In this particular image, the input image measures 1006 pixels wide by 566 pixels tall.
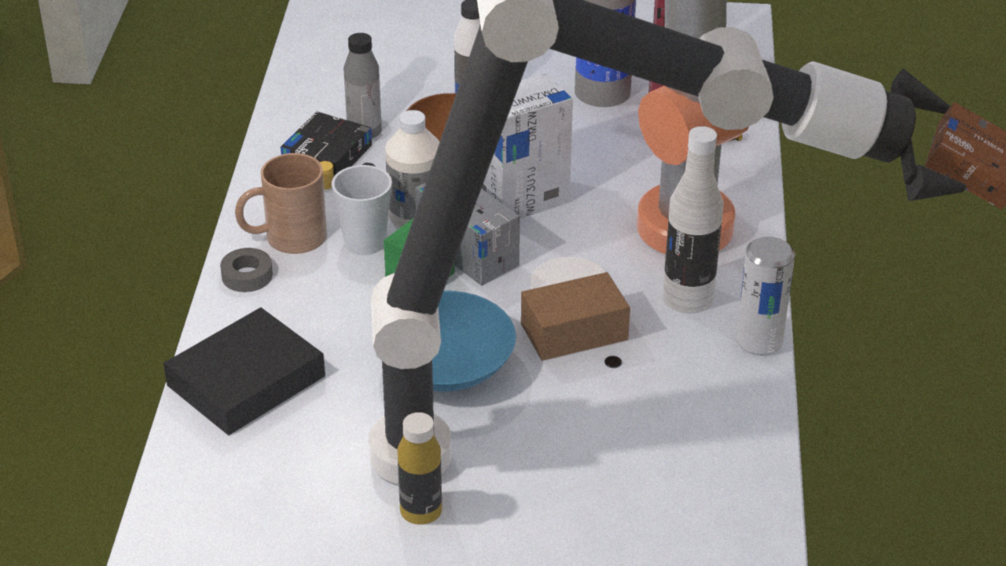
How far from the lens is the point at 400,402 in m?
1.861

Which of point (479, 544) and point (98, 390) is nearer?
point (479, 544)

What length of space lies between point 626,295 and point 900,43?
2095 millimetres

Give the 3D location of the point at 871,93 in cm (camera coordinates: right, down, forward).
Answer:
(33.7, -17.3, 168.6)

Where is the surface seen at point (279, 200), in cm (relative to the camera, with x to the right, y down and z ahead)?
(-26.2, -9.7, 216.2)

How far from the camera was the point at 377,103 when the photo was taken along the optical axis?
2372 millimetres

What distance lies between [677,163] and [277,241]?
0.485 meters

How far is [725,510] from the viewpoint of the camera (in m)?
1.890

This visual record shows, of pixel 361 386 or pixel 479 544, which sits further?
pixel 361 386

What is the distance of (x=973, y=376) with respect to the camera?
10.526 ft

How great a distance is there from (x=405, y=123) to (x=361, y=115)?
0.210 meters

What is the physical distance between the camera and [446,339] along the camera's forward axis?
208.5 centimetres

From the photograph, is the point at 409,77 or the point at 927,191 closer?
the point at 927,191

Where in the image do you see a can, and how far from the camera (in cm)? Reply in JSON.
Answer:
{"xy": [765, 295], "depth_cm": 201.5}

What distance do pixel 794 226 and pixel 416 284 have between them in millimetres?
1888

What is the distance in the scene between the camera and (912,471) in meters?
3.030

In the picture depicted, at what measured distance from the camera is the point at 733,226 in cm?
222.8

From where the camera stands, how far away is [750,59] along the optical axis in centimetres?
165.8
